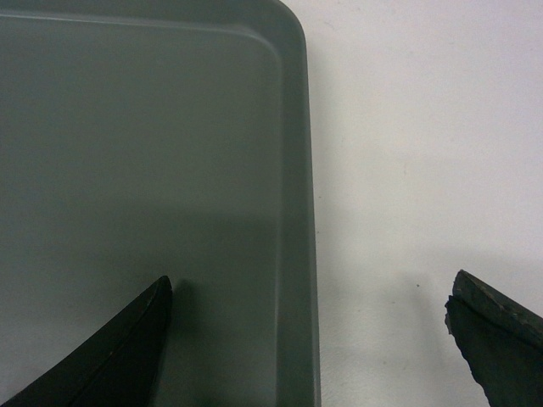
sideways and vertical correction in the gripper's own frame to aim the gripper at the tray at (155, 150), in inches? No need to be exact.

Move the gripper 2 inches to the left and 1 inch up.

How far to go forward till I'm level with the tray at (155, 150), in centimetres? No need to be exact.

4 centimetres along the approach axis.

